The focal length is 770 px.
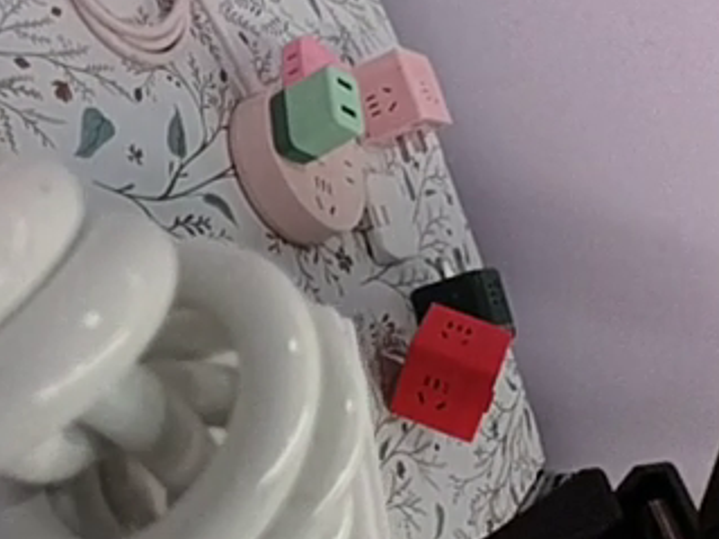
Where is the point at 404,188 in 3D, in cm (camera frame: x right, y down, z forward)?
(3.7, -6.6, 62.9)

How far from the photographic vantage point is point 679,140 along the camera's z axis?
68.9 centimetres

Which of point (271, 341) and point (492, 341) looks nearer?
point (271, 341)

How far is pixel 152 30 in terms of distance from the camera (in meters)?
0.384

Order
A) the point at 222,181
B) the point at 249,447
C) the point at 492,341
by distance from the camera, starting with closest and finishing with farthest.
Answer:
the point at 249,447
the point at 222,181
the point at 492,341

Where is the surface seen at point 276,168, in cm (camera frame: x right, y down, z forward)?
(-4.5, -5.6, 42.0)

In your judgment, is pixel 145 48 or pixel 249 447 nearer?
pixel 249 447

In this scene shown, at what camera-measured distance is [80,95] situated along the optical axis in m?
0.342

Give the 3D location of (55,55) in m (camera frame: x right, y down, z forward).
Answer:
(-0.141, -0.104, 0.335)

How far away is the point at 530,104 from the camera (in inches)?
29.52

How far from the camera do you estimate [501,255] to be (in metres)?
0.786

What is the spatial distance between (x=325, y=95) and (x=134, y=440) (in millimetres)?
357

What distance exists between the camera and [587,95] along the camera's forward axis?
723mm

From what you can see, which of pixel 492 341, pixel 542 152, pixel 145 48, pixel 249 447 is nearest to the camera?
pixel 249 447

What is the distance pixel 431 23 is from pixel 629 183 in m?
0.261

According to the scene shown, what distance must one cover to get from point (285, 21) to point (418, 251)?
203mm

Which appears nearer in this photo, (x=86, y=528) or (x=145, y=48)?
(x=86, y=528)

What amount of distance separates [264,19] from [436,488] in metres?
0.349

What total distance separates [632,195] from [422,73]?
0.267m

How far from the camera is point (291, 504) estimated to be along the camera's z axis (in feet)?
0.209

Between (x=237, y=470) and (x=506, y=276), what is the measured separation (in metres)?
0.743

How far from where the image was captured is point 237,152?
430 mm

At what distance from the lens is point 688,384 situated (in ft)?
2.344
